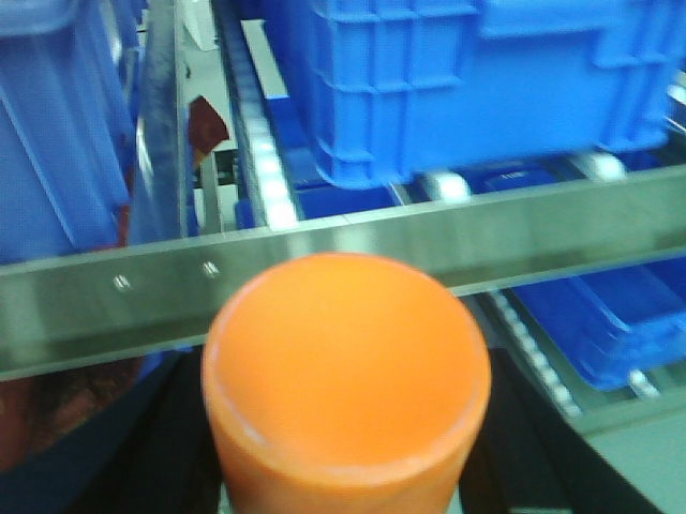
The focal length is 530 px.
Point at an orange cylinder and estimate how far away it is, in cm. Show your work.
Location: (345, 363)
Opposite edges: (202, 383), (490, 383)
Size in the image = 490 - 202 = 288 px
True size ~ 4.5 cm
Distance from the camera = focal length * true size / size in the image = 530 * 4.5 / 288 = 8.3 cm
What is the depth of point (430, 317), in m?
0.09
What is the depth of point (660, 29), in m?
0.40
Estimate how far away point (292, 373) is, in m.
0.08
